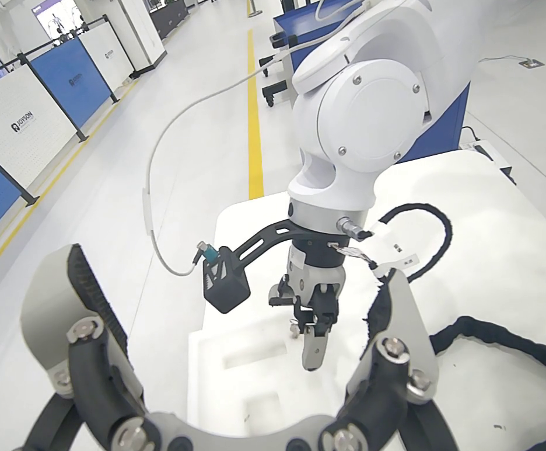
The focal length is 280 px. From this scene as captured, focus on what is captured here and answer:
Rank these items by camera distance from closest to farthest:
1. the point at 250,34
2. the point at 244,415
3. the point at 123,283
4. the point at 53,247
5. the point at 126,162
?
1. the point at 244,415
2. the point at 123,283
3. the point at 53,247
4. the point at 126,162
5. the point at 250,34

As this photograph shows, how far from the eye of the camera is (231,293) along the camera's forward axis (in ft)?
0.790

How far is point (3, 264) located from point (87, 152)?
1.790 m

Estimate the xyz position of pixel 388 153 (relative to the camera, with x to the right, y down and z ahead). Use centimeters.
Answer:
(8.3, -5.1, 21.7)

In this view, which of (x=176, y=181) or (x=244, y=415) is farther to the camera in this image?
(x=176, y=181)

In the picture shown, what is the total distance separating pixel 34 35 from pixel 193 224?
234.67 inches

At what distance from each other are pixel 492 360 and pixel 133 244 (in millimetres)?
1829

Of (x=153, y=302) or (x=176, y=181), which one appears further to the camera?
(x=176, y=181)

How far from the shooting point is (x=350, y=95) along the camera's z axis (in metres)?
0.196

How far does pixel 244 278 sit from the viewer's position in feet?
0.818

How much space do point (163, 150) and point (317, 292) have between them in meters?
2.751

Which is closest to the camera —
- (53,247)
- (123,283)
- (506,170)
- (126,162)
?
(506,170)

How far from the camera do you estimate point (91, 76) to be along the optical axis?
162.40 inches

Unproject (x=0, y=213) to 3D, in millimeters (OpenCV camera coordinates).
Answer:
(-2666, -144, 2388)

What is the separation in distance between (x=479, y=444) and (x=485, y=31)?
0.397m

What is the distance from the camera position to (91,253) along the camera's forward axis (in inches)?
70.66

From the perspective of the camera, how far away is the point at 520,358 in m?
0.344

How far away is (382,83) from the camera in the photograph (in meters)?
0.197

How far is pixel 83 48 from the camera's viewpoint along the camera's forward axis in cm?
404.0

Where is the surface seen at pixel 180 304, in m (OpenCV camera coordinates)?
(-0.453, 0.387, 1.306)

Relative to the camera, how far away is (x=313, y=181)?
0.265 meters

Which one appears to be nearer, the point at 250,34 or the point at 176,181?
the point at 176,181

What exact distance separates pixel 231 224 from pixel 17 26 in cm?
692.5
